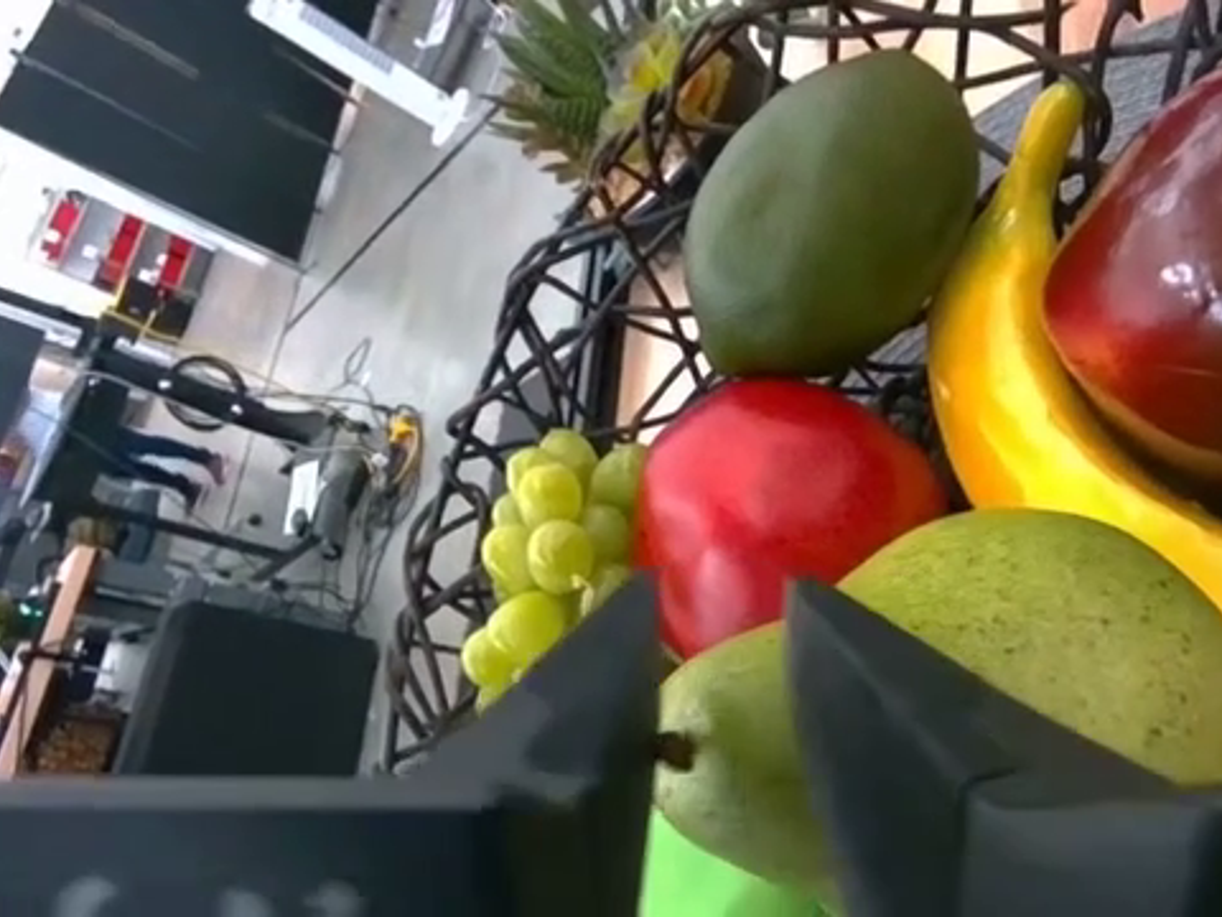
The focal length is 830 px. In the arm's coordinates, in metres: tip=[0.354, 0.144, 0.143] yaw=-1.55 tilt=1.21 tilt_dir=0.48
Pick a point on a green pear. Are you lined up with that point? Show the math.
Green pear: at (1032, 589)
Where the gripper would land if lowered straight down: (749, 619)
Offset right in the picture ≈ 0.025 m
Offset up in the picture ≈ 0.005 m
Picture right, in the arm's axes = (cos(yaw), sin(yaw)) = (cos(-1.55), sin(-1.55)) = (0.021, -1.000)
Picture up, in the arm's axes = (-sin(yaw), cos(yaw)) = (1.000, 0.021)
Move = offset right × picture right + offset up × picture up = 0.025 × (0.021, -1.000) + 0.005 × (1.000, 0.021) = (0.006, -0.025) m
New position = tip + move = (0.354, 0.144) + (0.006, -0.025) = (0.360, 0.119) m
Length of the move = √(0.006² + (-0.025)²) = 0.026 m
Lined up (within 0.02 m)? 0.026 ≥ 0.02, so no
